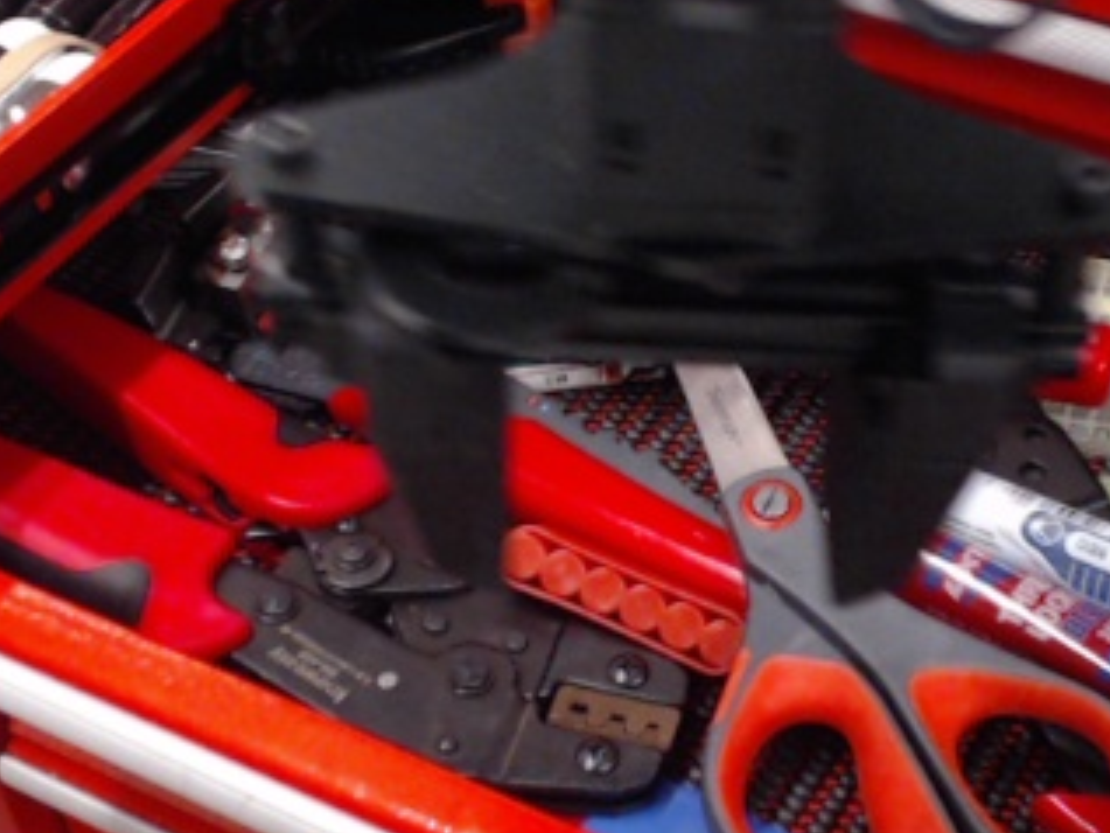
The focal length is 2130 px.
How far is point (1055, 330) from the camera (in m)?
0.253
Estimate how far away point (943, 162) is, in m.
0.242
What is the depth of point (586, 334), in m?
0.252
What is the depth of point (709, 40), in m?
0.209
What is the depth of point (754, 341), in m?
0.254
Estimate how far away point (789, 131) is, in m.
0.219
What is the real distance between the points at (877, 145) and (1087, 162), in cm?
2.4
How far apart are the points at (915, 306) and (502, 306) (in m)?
0.049
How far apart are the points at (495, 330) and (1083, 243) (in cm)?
6.9
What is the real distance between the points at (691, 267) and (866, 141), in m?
0.028
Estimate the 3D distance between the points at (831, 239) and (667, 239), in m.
0.018
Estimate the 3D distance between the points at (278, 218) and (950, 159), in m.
0.076
